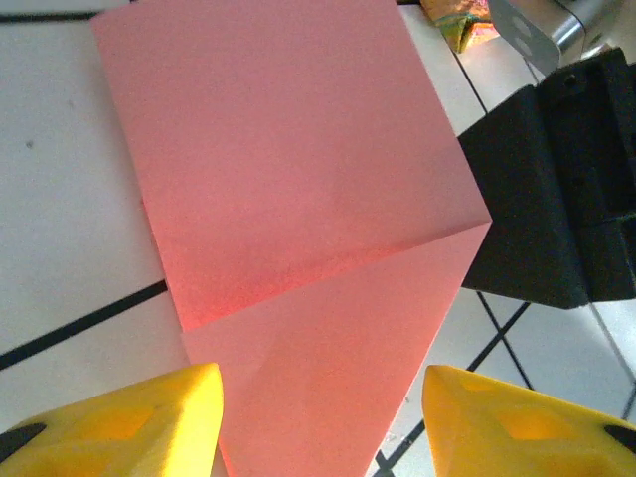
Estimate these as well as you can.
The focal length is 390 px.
<question>Depth-wise, point (170, 381) or point (529, 278): which comes first?</question>
<answer>point (170, 381)</answer>
<question>does point (537, 373) sit closer to the lens than point (528, 183) does</question>
<answer>Nope.</answer>
<question>How far is point (52, 37) from where the picture was taken (cm)? No need to be exact.</question>
<answer>13</answer>
<question>Tell me how far into the scene point (634, 193) sits, measured from the camera. [cm] No need to be exact.</question>
<answer>10</answer>
<question>What depth would a depth sensor at the camera report for point (615, 268) (cm)? No need to be exact.</question>
<answer>10</answer>
<question>how far between point (634, 193) and point (170, 381)
[cm] No need to be exact.</question>
<answer>12</answer>
